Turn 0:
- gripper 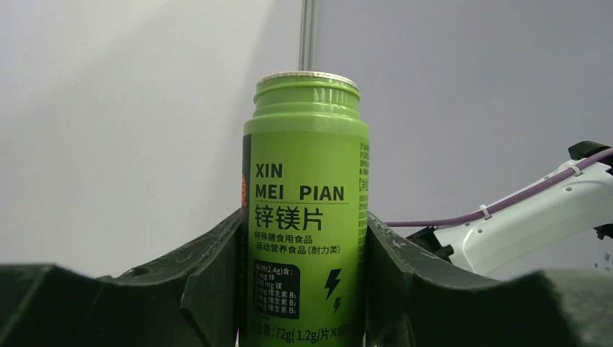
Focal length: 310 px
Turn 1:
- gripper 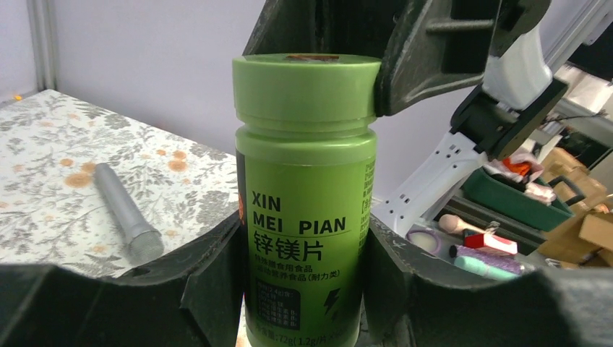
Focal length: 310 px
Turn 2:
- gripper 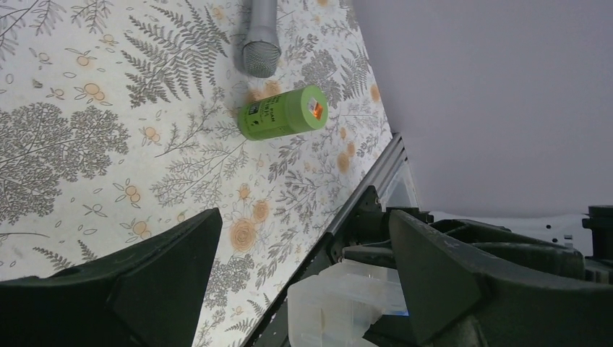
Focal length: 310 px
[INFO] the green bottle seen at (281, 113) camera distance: 349 millimeters
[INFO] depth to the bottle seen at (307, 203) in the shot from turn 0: 99 millimeters
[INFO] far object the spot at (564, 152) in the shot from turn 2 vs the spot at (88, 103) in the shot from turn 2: the spot at (564, 152) in the shot from turn 2
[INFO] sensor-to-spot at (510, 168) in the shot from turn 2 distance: 713 millimeters
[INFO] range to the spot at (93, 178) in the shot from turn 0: 580 millimeters
